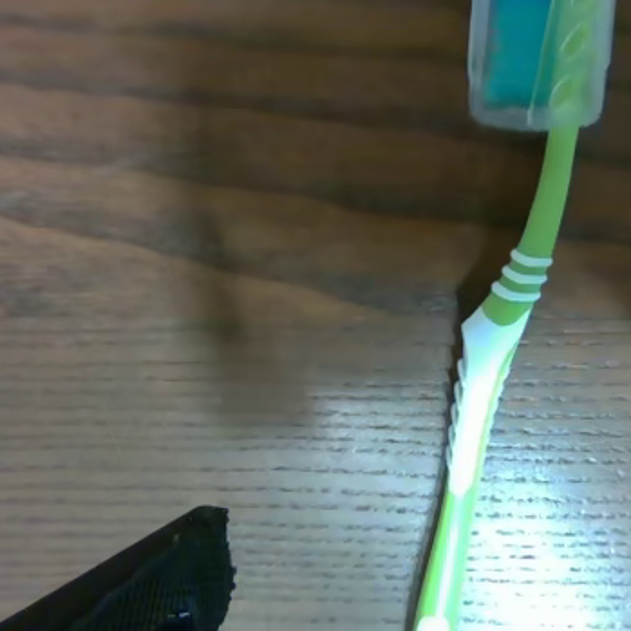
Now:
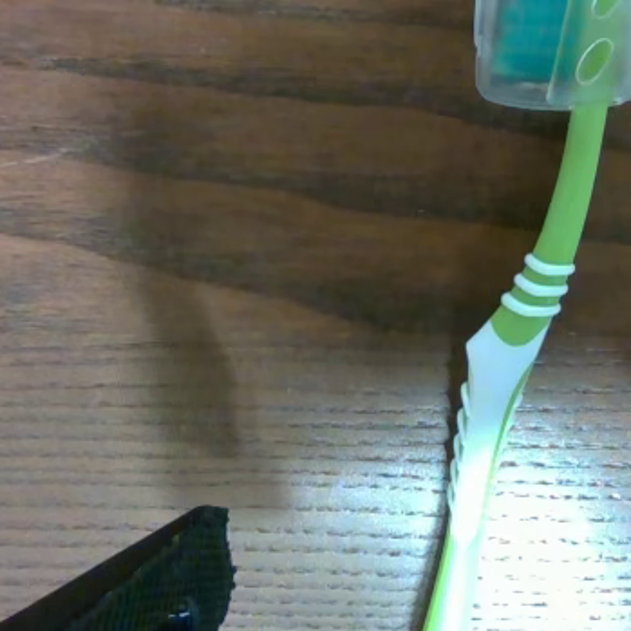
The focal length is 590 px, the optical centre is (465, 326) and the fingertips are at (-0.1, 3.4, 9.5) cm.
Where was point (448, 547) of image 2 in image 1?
[447, 505]
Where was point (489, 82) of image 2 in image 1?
[480, 108]
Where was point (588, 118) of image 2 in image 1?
[562, 137]
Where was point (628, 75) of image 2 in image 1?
[593, 101]
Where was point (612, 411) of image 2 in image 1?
[587, 385]
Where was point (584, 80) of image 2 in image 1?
[557, 106]
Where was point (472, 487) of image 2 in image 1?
[467, 452]
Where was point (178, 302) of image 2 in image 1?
[216, 291]
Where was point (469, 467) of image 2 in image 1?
[464, 434]
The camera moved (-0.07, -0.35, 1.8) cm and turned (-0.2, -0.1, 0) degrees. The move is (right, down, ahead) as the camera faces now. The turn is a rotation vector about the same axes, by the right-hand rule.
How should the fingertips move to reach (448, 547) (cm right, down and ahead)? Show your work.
Match in image 1: (447, 505)
Lens distortion: small
Corrected for the turn = (447, 505) rotated by (0.2, 0.1, 0) degrees = (448, 503)
Shift in y = 503 - 547 = -44 px
Pixels from centre = 503 - 326 = 177 px
Depth = (focal length * move down - pixels from centre * move ahead) / shift = (590 * (-0.35) - 177 * 1.8) / (-44) = (-206.5 - 318.6) / (-44) = -525.1 / (-44) = 11.9 cm
Right of the camera = (x - centre x) * depth / focal length = (448 - 465) * 11.9 / 590 = -0.3 cm
Down from the camera = (y - centre y) * depth / focal length = (547 - 326) * 11.9 / 590 = 4.5 cm
Offset = (right, down, depth) - fingertips = (-0.3, 4.5, 11.9) - (-0.1, 3.4, 9.5) = (-0.2, 1.1, 2.4) cm
Between the fingers? no
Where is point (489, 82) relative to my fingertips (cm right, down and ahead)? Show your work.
Match in image 1: (480, 108)
Lens distortion: small
Corrected for the turn = (480, 108) rotated by (0.2, 0.1, 0) degrees = (481, 106)
Shift in y = 106 - 82 = 24 px
Pixels from centre = 106 - 326 = -220 px
Depth = (focal length * move down - pixels from centre * move ahead) / shift = (590 * (-0.35) - (-220) * 1.8) / 24 = (-206.5 - (-396)) / 24 = 189.5 / 24 = 7.9 cm
Right of the camera = (x - centre x) * depth / focal length = (489 - 465) * 7.9 / 590 = 0.3 cm
Down from the camera = (y - centre y) * depth / focal length = (82 - 326) * 7.9 / 590 = -3.3 cm
Offset = (right, down, depth) - fingertips = (0.3, -3.3, 7.9) - (-0.1, 3.4, 9.5) = (0.4, -6.7, -1.6) cm
Between the fingers? no
